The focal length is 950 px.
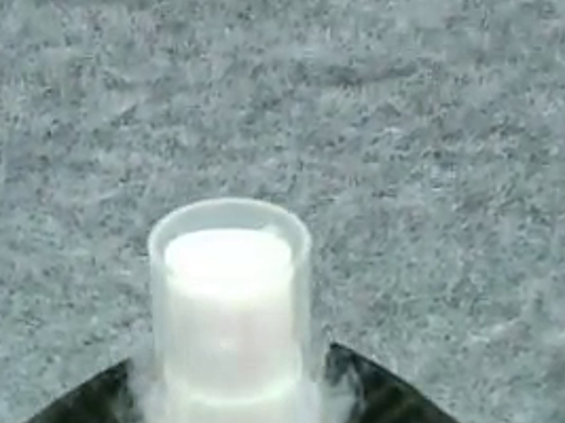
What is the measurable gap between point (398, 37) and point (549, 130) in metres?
0.037

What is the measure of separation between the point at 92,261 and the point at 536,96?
0.101 metres

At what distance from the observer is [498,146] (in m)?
0.206

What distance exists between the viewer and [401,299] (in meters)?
0.200

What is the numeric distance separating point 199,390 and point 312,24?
0.118 m

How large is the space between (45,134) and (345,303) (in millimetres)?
74

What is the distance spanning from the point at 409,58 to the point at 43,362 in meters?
0.101

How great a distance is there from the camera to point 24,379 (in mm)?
195

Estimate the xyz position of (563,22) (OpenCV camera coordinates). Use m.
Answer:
(0.060, -0.040, 0.211)

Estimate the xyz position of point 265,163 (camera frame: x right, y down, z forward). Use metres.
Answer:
(-0.004, -0.010, 0.204)

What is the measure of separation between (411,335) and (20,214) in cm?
8.6

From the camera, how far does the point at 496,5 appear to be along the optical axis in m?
0.212

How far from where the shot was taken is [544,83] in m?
0.209

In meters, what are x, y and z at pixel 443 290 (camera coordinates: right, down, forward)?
(0.033, 0.017, 0.200)

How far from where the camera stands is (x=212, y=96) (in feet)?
0.678

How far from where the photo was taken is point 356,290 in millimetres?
200

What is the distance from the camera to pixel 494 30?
0.691 ft

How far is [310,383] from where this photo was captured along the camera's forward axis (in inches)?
4.59
